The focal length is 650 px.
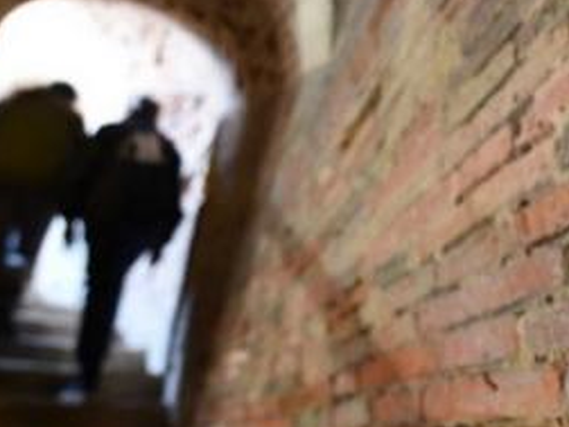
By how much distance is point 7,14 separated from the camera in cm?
467

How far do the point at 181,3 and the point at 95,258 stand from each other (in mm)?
1689

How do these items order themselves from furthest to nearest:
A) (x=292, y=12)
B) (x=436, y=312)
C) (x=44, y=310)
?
1. (x=44, y=310)
2. (x=292, y=12)
3. (x=436, y=312)

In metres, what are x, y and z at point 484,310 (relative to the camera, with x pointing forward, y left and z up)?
(1.07, -0.35, -0.17)

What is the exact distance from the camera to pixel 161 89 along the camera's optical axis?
279 inches

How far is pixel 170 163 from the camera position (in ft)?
15.1

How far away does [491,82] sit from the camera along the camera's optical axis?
1155 mm

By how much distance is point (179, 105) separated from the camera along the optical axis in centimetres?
671

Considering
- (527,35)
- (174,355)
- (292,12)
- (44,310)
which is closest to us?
(527,35)

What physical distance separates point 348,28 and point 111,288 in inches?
107

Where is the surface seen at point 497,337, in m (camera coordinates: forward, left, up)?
(1.02, -0.35, -0.20)

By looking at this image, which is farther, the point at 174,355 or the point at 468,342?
the point at 174,355

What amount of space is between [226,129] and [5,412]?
214 cm

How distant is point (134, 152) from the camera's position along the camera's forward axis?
14.8 feet

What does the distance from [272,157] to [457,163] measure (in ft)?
6.76

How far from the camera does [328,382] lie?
1914 millimetres

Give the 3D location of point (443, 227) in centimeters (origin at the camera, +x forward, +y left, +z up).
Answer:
(129, -33, -3)

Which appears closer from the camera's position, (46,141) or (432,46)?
(432,46)

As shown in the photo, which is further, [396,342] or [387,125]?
[387,125]

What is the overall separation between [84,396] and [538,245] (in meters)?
4.30

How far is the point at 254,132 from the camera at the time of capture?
373 cm

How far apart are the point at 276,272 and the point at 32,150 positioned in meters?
2.75

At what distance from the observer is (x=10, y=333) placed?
556 centimetres
